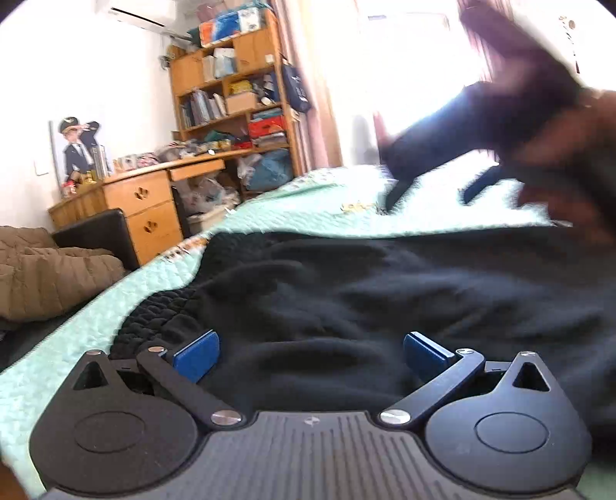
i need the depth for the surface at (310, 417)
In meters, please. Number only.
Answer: 0.06
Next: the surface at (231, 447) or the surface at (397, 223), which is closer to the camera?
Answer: surface at (231, 447)
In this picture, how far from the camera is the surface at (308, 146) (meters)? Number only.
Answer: 2.24
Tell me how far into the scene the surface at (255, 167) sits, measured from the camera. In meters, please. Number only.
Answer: 2.15
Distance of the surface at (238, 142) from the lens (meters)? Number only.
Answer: 2.12
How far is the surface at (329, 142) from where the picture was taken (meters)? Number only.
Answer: 2.21
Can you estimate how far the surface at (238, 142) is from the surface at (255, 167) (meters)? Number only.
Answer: 0.27
